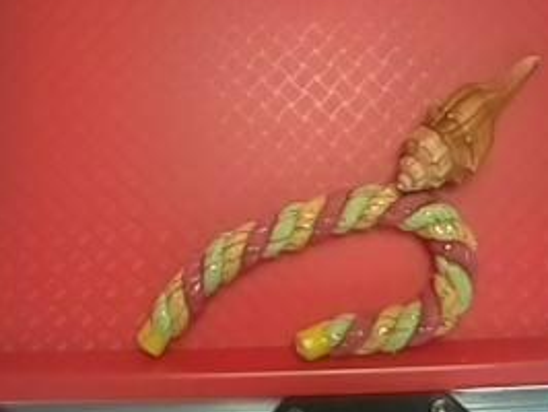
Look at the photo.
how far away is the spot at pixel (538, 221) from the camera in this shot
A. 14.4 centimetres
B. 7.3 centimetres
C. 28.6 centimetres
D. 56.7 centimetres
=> C.
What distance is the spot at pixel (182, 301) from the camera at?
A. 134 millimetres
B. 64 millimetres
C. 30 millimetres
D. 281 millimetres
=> D.
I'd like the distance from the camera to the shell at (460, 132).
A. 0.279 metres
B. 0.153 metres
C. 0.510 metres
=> A.
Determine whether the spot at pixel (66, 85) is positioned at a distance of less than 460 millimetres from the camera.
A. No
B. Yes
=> B.
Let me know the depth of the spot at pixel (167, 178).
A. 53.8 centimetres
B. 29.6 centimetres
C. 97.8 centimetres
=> B.
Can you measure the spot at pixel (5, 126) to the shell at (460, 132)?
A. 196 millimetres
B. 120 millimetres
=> A.
